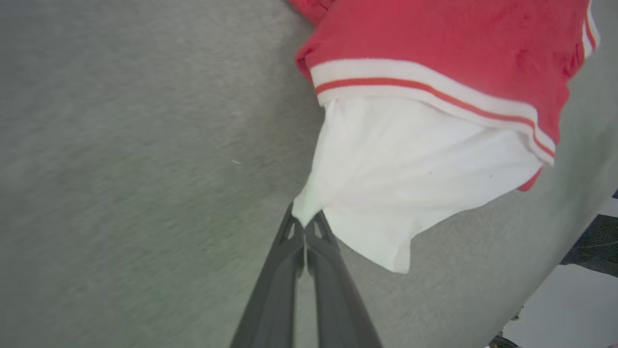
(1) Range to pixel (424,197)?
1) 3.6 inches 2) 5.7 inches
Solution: 2
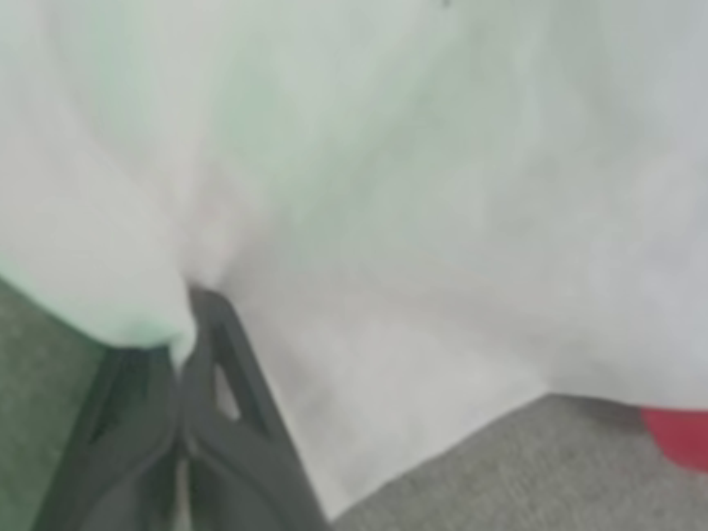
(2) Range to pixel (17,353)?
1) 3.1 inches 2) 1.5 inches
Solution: 1
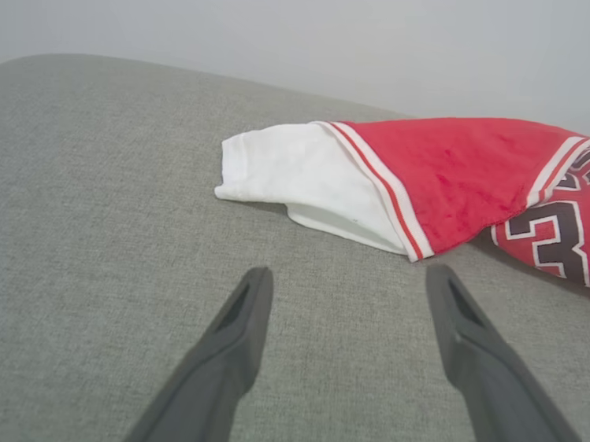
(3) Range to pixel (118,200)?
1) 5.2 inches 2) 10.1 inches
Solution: 2
